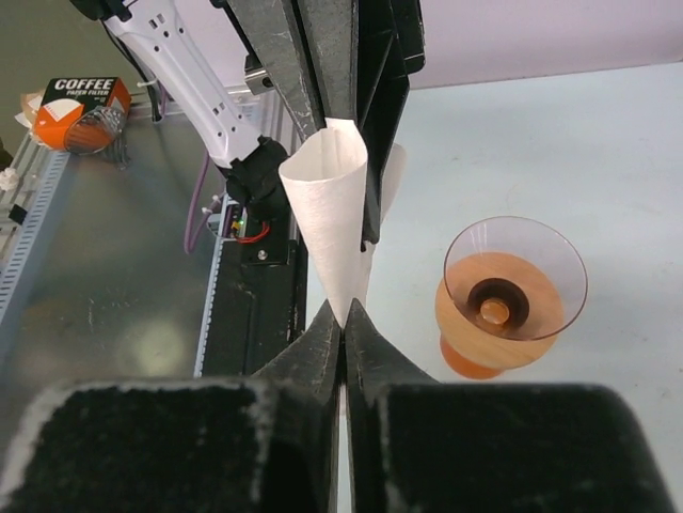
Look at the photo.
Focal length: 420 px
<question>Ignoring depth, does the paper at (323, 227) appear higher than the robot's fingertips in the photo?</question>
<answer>yep</answer>
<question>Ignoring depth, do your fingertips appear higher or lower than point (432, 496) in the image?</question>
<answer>higher</answer>
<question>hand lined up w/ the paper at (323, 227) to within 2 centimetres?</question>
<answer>nope</answer>
